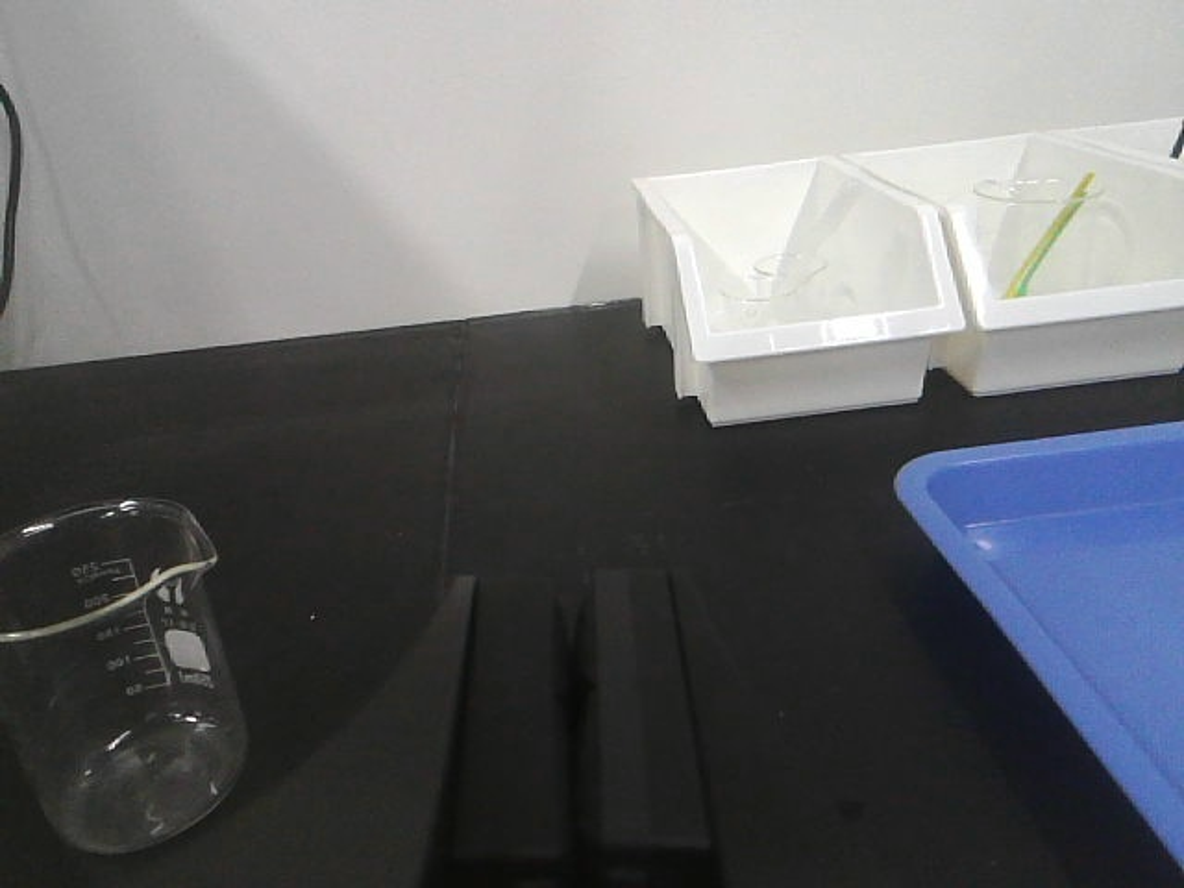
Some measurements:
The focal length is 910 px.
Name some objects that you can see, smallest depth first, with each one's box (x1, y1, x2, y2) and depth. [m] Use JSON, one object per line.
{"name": "clear glass beaker", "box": [0, 500, 246, 853], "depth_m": 0.291}
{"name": "blue plastic tray", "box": [897, 422, 1184, 864], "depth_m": 0.413}
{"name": "white plastic bin", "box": [635, 159, 964, 426], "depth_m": 0.516}
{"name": "white plastic bin", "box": [845, 135, 1184, 394], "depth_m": 0.535}
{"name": "clear glass beaker", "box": [973, 174, 1130, 298], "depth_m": 0.591}
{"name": "green stirring stick", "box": [1003, 172, 1095, 300], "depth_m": 0.610}
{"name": "clear glass beaker", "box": [725, 253, 827, 327], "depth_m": 0.693}

